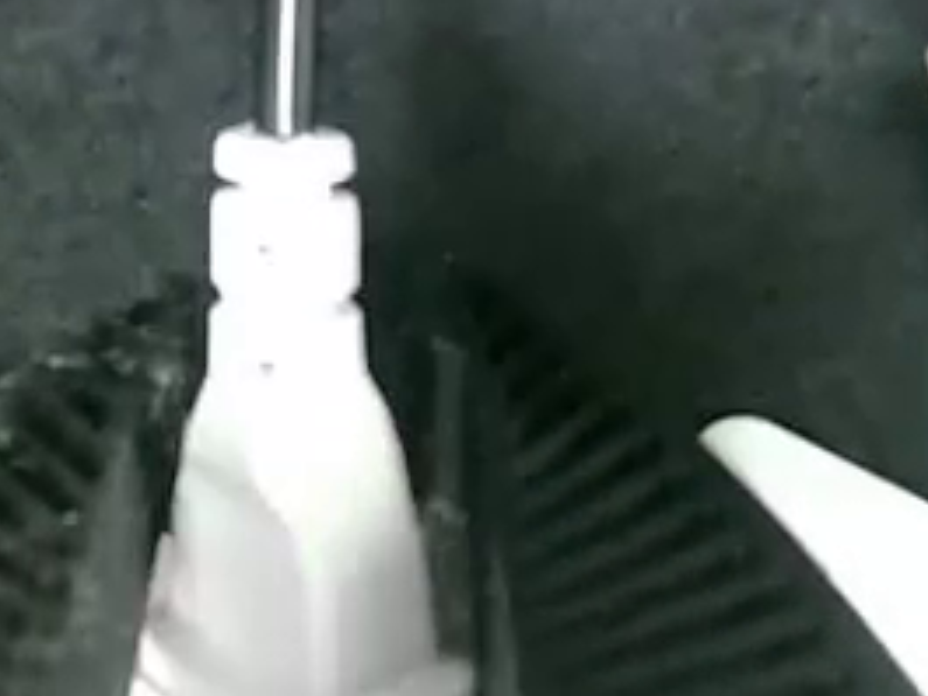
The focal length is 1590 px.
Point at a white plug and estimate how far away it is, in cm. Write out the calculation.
Location: (292, 627)
Edge pixels: (160, 575), (413, 520)
Size in the image = √((413 - 160)² + (575 - 520)²) = 259 px
Real size ≈ 1.9 cm
Depth = focal length · real size / size in the image = 1590 · 1.9 / 259 = 11.7 cm
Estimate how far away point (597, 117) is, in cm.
11.7
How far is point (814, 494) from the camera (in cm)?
12.3
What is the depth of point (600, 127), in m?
0.117
